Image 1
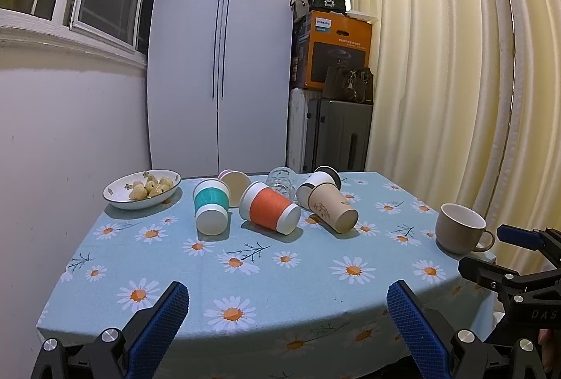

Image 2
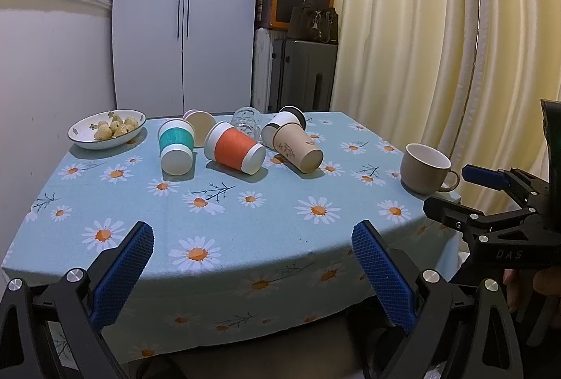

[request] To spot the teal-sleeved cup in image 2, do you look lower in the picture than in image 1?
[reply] No
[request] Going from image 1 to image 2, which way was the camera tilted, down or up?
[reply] Down
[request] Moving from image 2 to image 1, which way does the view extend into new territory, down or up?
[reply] Up
